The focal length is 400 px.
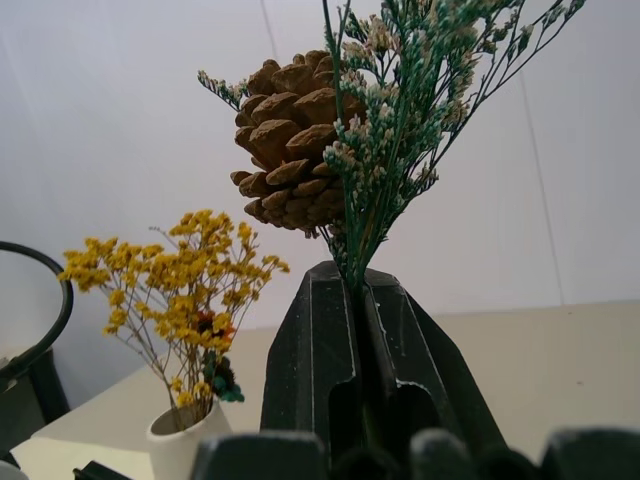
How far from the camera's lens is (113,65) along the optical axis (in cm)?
85.3

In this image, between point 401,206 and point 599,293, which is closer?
point 401,206

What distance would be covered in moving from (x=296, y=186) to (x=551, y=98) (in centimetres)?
59.8

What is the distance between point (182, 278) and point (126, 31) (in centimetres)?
77.7

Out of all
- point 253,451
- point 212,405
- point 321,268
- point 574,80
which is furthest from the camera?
point 574,80

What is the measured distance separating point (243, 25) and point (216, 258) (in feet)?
1.88

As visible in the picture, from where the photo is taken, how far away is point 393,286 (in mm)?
80

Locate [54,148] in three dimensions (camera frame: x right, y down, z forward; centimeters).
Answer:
(-65.6, -22.5, 98.6)

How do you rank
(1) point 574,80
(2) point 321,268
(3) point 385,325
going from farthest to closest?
(1) point 574,80, (2) point 321,268, (3) point 385,325

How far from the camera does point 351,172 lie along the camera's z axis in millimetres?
78

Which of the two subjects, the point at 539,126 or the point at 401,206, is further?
the point at 539,126

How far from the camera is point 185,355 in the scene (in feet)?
1.00

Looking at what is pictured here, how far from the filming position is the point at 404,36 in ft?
0.26

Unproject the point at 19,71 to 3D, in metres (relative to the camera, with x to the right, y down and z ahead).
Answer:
(-0.731, -0.411, 0.970)

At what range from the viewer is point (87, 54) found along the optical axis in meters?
0.88

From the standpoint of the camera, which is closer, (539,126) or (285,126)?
(285,126)

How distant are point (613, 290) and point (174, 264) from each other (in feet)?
2.02

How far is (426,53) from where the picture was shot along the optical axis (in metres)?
0.07

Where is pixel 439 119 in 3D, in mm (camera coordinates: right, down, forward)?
(23, -23, 76)

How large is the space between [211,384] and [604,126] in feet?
1.92

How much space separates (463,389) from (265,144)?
64 millimetres

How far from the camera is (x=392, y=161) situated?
77mm

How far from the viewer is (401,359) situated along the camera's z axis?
2.43 inches
